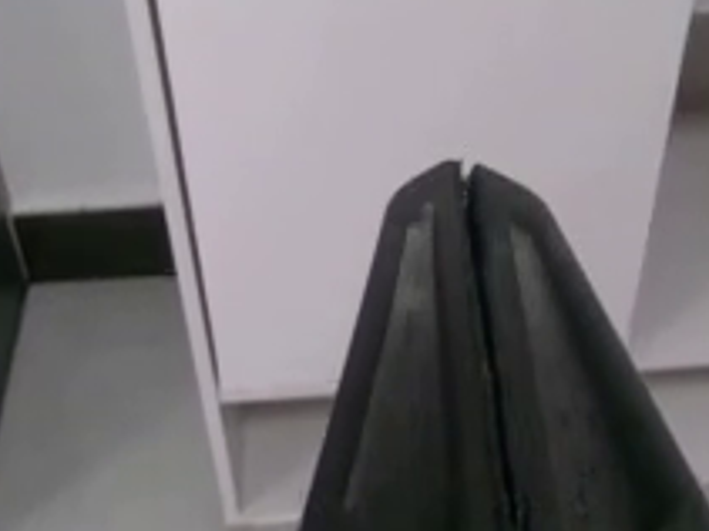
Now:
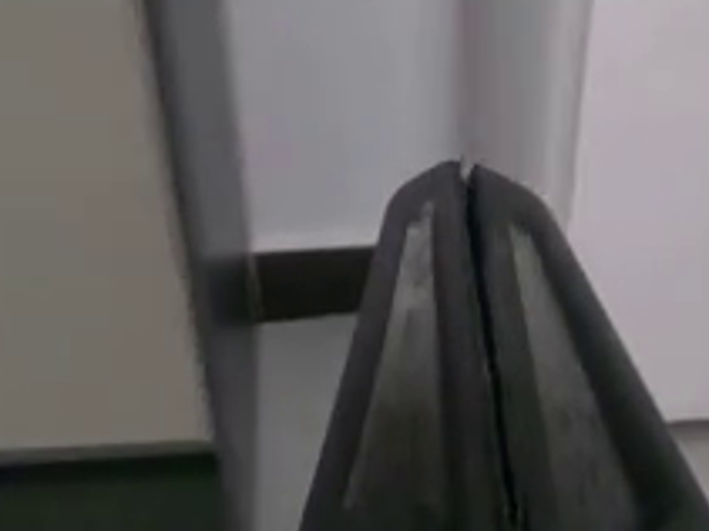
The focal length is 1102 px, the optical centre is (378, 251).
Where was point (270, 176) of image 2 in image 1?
[19, 139]
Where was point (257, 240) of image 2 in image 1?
[13, 203]
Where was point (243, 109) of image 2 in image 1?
out of view
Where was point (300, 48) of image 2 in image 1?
[23, 9]
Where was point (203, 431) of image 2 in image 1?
out of view
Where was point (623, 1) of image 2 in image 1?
out of view
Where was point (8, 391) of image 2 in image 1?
out of view
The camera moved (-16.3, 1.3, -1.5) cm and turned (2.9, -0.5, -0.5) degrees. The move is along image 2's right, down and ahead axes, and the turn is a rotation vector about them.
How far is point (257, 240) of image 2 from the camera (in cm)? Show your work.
In image 1: (13, 203)
Lens distortion: small
With the camera's turn undone = (13, 203) rotated by (-2.9, 0.5, 0.5) degrees = (24, 256)
Shift in x = 24 − 257 = -233 px
Pixels from centre = 24 − 378 = -354 px
Depth = (focal length × move right − pixels from centre × move ahead) ÷ shift = (1102 × (-16.3) − (-354) × (-1.5)) ÷ (-233) = (-17962.6 − 531) ÷ (-233) = -18493.6 ÷ (-233) = 79.4 cm
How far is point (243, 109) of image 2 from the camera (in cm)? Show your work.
In image 1: out of view, so can't triangulate
Depth ≈ 72.9 cm
